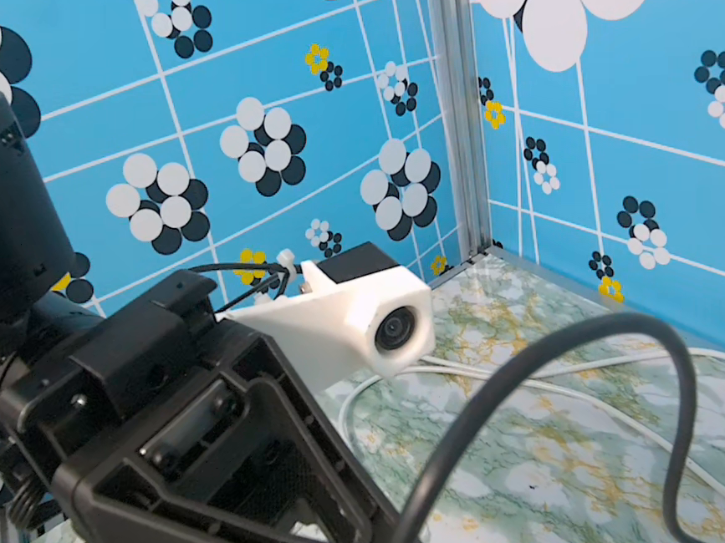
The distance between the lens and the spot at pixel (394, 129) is 79.0 centimetres.
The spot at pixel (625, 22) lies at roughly 58.1 centimetres from the camera.
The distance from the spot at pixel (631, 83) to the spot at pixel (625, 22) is 5.6 centimetres.
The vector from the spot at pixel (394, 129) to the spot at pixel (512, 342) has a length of 31.5 centimetres.
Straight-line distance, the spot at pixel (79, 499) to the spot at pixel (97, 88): 54.7 centimetres.
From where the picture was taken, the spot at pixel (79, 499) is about 12.9 centimetres away.
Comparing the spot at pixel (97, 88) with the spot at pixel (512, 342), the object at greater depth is the spot at pixel (512, 342).
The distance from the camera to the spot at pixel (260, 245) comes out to 73.2 centimetres.
